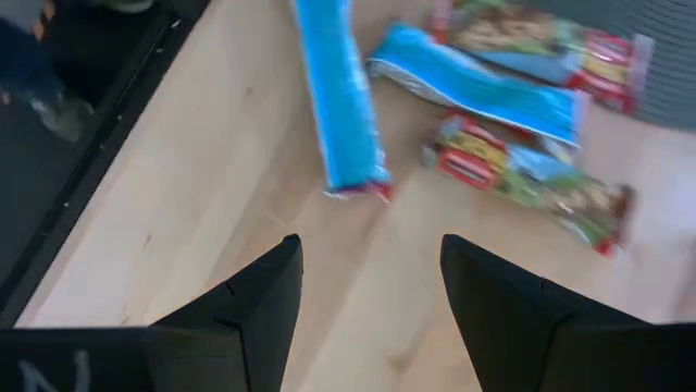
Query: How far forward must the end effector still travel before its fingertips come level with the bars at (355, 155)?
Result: Something like 7.7 cm.
